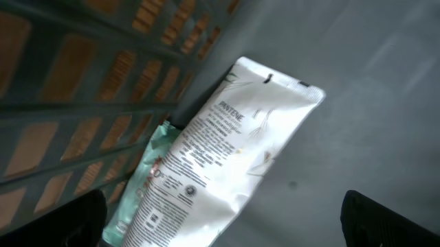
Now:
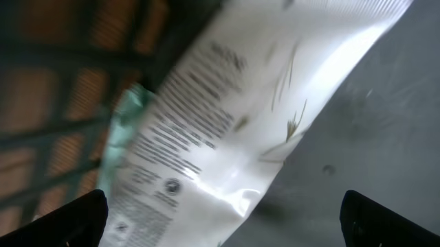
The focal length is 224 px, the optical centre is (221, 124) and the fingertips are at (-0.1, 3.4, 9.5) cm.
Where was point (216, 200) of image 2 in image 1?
[219, 200]
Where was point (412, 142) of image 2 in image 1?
[344, 168]
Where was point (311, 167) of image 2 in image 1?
[281, 182]
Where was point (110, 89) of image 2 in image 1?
[149, 126]
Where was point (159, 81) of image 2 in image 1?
[184, 121]
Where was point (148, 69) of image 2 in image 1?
[172, 112]
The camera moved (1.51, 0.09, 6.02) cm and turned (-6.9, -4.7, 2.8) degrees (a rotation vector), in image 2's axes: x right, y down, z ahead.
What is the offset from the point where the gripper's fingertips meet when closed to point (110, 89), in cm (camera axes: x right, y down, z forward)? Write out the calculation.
Same point in image 1: (149, 126)
Lens distortion: small
Without the rotation = (149, 126) rotated by (6.9, 4.7, -2.8) degrees = (168, 102)
Parallax in x = 168 - 110 = 58 px
Pixels from centre = 168 - 221 = -53 px
Depth = (focal length * move right - pixels from centre * move ahead) / parallax = (224 * 1.51 - (-53) * 6.02) / 58 = (338.24 - (-319.06)) / 58 = 657.3 / 58 = 11.3 cm
Right of the camera = (x - centre x) * depth / focal length = (110 - 221) * 11.3 / 224 = -5.6 cm
Down from the camera = (y - centre y) * depth / focal length = (89 - 124) * 11.3 / 224 = -1.8 cm
From the fingertips = (right, down, depth) - fingertips = (-5.6, -1.8, 11.3) - (-0.1, 3.4, 9.5) = (-5.5, -5.2, 1.8) cm
Is that point where the fingertips would close? no
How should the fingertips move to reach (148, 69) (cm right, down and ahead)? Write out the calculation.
Same point in image 1: (172, 112)
Lens distortion: small
Without the rotation = (172, 112) rotated by (6.9, 4.7, -2.8) degrees = (189, 87)
Parallax in x = 189 - 148 = 41 px
Pixels from centre = 189 - 221 = -32 px
Depth = (focal length * move right - pixels from centre * move ahead) / parallax = (224 * 1.51 - (-32) * 6.02) / 41 = (338.24 - (-192.64)) / 41 = 530.88 / 41 = 12.9 cm
Right of the camera = (x - centre x) * depth / focal length = (148 - 221) * 12.9 / 224 = -4.2 cm
Down from the camera = (y - centre y) * depth / focal length = (69 - 124) * 12.9 / 224 = -3.2 cm
From the fingertips = (right, down, depth) - fingertips = (-4.2, -3.2, 12.9) - (-0.1, 3.4, 9.5) = (-4.1, -6.6, 3.4) cm
Is that point where the fingertips would close? no
